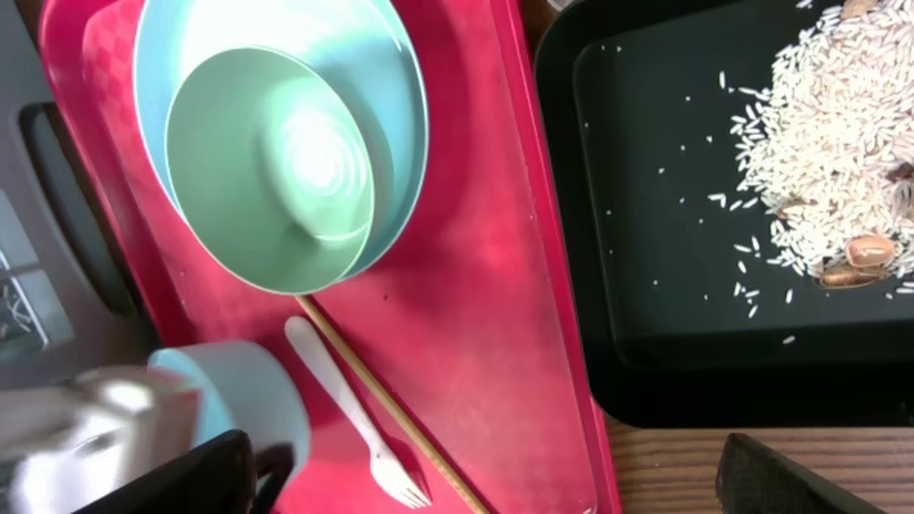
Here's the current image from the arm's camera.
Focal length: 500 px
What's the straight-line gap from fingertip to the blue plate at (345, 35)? 230 millimetres
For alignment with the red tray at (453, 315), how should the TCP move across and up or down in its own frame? Left by 19 millimetres and down by 70 millimetres
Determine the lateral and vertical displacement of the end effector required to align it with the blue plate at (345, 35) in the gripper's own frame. Left by 72 millimetres and up by 77 millimetres
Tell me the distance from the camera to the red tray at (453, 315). 288 millimetres
